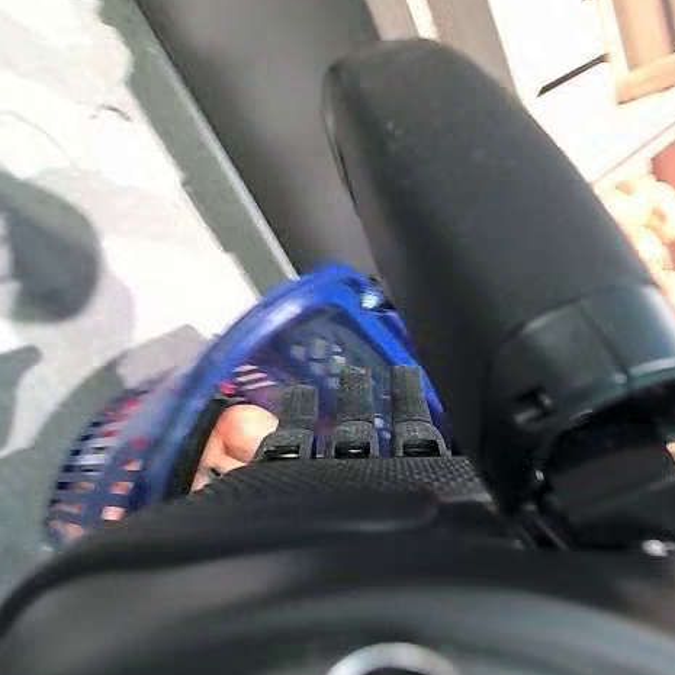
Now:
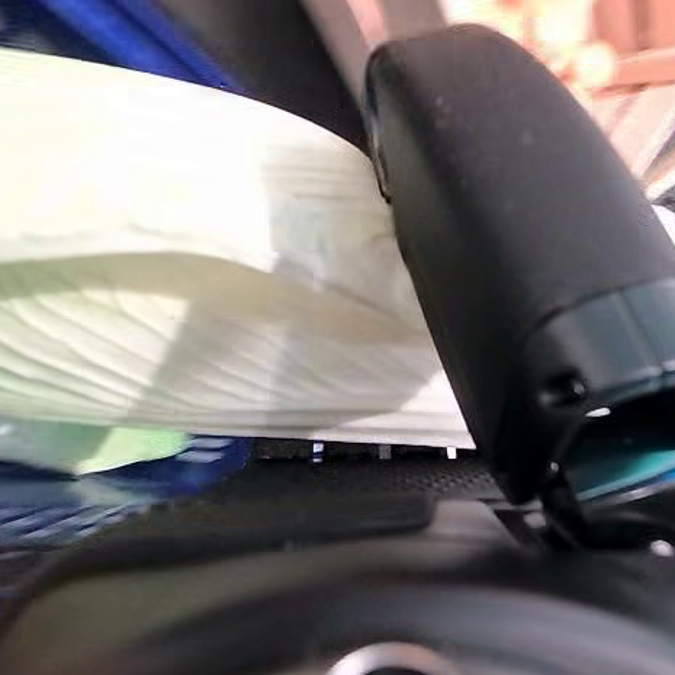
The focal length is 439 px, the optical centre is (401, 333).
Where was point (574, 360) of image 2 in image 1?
moved
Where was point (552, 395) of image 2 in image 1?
on the gripper
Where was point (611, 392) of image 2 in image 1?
on the gripper
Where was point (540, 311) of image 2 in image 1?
on the gripper
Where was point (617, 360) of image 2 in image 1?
moved
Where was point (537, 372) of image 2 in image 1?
on the gripper
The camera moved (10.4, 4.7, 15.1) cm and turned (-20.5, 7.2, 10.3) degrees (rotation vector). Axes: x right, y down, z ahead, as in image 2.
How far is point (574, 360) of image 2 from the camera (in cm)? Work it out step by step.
In image 1: it moved, so can't triangulate
Depth by eye ~ 5.5 cm
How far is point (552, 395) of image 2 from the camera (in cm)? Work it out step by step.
In image 1: it moves with the camera, so can't triangulate
Depth by eye ~ 5.6 cm
